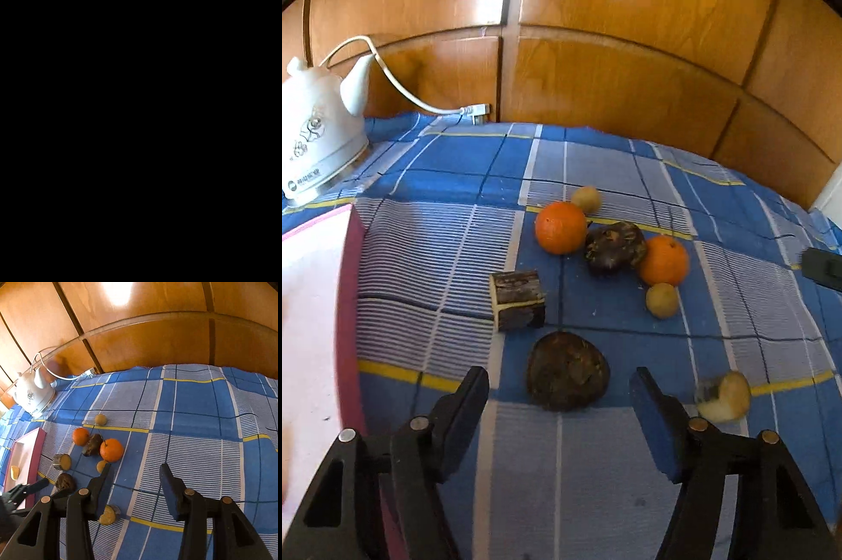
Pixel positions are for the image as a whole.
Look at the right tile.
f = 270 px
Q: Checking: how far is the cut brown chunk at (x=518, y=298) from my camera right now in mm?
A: 135 mm.
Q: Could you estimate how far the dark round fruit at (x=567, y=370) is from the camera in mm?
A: 125 mm.
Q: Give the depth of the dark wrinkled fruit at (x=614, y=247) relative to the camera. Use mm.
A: 179 mm.
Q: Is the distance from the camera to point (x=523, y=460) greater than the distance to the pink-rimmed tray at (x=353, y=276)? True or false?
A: False.
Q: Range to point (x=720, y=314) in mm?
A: 193 mm.
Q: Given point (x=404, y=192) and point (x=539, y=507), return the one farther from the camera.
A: Point (x=404, y=192).
